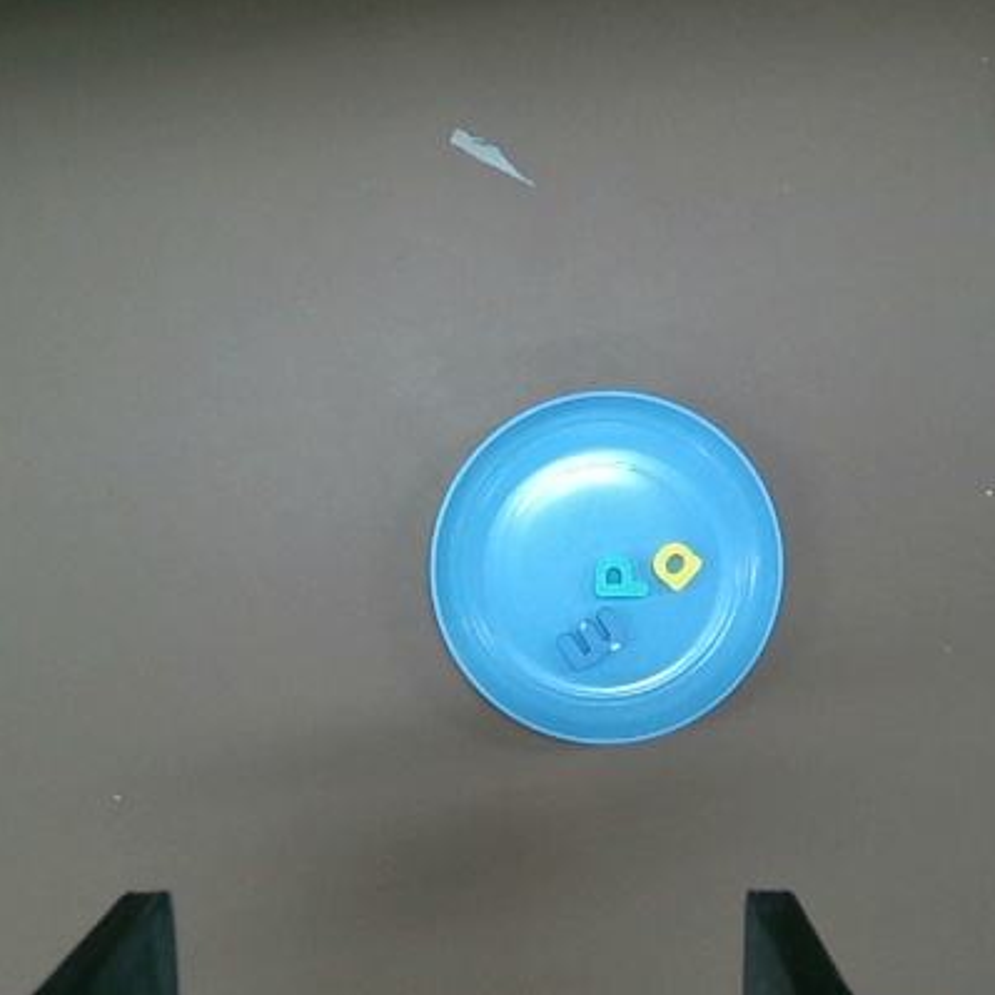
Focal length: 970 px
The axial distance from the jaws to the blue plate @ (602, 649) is 38.9cm.
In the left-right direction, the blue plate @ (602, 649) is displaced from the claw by 5.4cm to the right.
